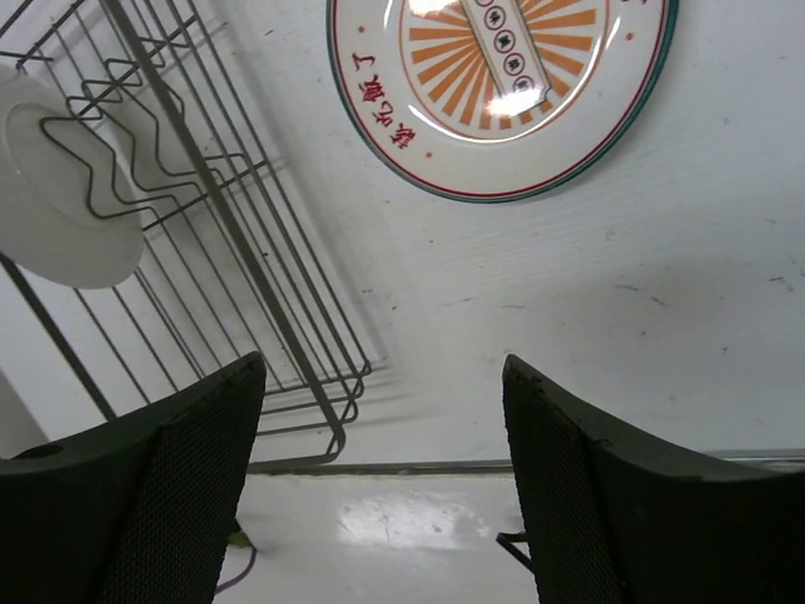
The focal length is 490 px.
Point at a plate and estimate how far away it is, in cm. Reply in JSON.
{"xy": [484, 100], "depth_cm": 30.9}
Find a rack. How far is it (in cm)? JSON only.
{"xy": [230, 282], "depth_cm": 47.6}
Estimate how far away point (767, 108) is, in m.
0.266
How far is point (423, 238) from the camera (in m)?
0.379
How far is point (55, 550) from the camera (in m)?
0.061
